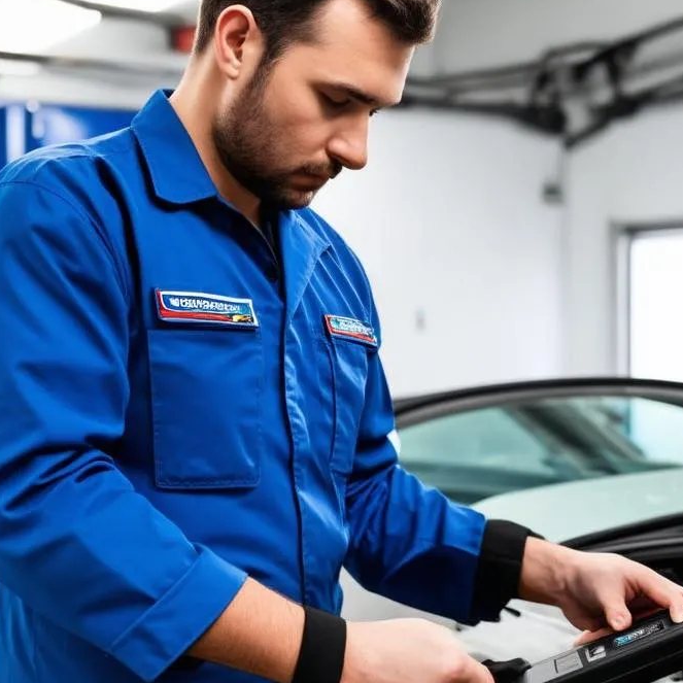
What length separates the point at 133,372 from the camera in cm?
110

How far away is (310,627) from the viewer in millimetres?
1008

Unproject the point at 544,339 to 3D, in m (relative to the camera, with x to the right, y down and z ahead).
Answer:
(1.26, -0.01, 7.13)

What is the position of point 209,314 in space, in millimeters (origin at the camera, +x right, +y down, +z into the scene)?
(-129, -26, 1120)

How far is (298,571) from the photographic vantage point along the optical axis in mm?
1159

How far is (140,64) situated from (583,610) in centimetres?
535

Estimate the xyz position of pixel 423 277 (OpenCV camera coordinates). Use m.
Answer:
(0.48, -0.37, 6.65)

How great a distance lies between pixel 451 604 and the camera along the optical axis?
1.35 metres

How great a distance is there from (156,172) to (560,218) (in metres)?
6.18

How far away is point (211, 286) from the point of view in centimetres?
115

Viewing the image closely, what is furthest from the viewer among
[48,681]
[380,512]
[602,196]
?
[602,196]

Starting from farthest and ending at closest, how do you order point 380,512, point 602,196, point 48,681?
point 602,196 → point 380,512 → point 48,681

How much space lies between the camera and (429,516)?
1367 mm

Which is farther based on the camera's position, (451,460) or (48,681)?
(451,460)

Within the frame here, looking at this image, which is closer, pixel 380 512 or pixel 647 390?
pixel 380 512

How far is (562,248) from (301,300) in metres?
6.08

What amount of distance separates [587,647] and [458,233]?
567cm

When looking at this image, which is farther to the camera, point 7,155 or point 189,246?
point 7,155

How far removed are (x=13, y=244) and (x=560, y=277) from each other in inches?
251

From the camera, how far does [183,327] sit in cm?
111

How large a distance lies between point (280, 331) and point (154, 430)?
187 mm

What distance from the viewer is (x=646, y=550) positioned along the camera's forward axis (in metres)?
1.81

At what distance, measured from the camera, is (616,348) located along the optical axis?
677 centimetres
